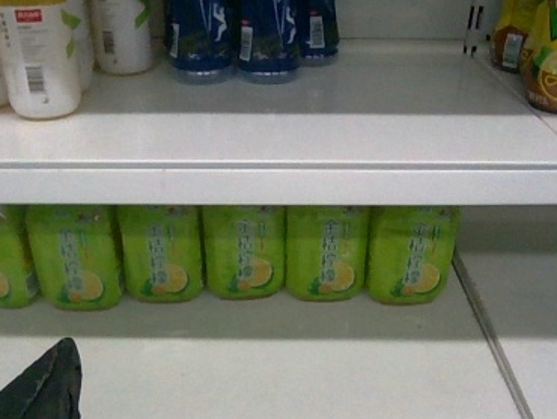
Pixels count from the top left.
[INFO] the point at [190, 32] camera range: 63 centimetres
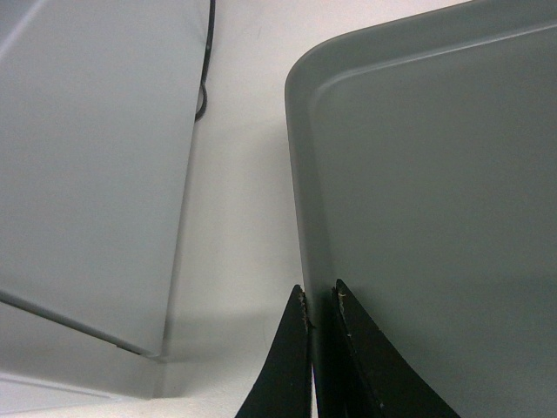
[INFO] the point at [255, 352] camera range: 15 centimetres
